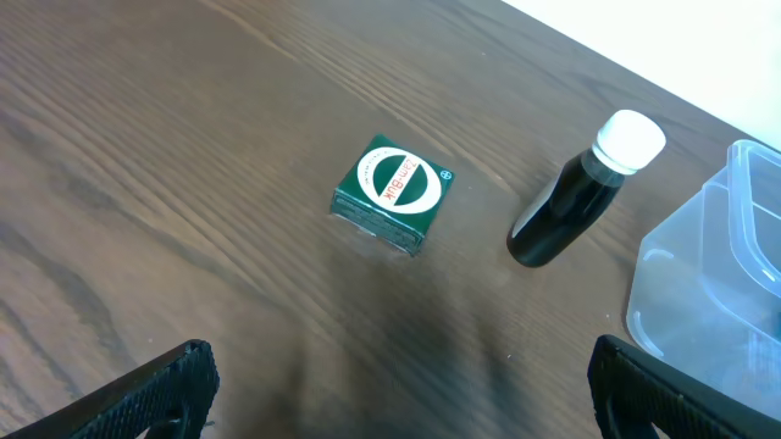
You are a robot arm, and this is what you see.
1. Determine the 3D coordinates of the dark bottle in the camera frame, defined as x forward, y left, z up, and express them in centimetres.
[23.1, -10.5, 1.2]
